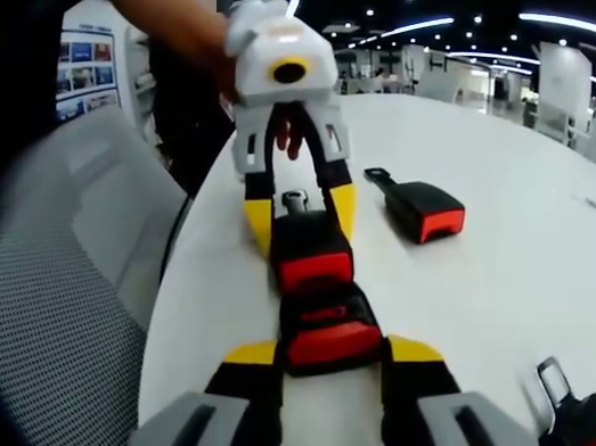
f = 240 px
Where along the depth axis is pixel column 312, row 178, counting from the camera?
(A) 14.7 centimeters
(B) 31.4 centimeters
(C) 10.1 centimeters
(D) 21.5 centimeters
(B) 31.4 centimeters
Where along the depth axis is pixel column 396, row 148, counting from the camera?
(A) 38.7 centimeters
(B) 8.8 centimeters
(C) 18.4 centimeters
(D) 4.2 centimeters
(A) 38.7 centimeters
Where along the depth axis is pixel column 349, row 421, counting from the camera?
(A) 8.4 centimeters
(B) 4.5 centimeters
(A) 8.4 centimeters
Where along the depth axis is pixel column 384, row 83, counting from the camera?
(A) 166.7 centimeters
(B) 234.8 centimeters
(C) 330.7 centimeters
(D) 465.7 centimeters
(D) 465.7 centimeters
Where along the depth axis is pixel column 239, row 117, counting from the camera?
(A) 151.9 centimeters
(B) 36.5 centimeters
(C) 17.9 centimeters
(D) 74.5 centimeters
(C) 17.9 centimeters
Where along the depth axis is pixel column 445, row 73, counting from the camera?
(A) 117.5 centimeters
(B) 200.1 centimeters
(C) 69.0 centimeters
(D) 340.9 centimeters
(A) 117.5 centimeters
